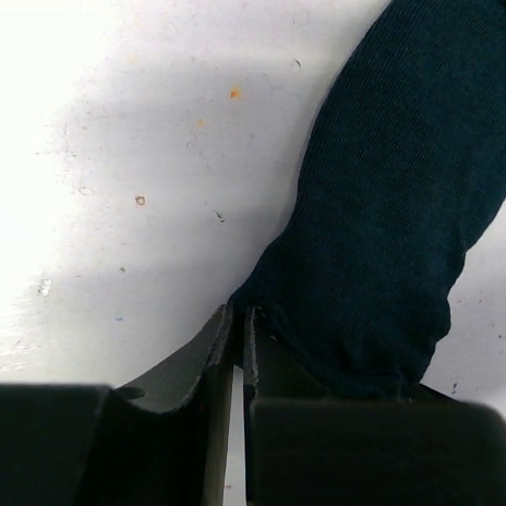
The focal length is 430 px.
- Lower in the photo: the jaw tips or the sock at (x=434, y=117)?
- In the photo, the jaw tips appear lower than the sock at (x=434, y=117).
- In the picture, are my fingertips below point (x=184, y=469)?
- No.
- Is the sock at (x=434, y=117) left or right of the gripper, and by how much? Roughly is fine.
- Should be 66 millimetres to the right.
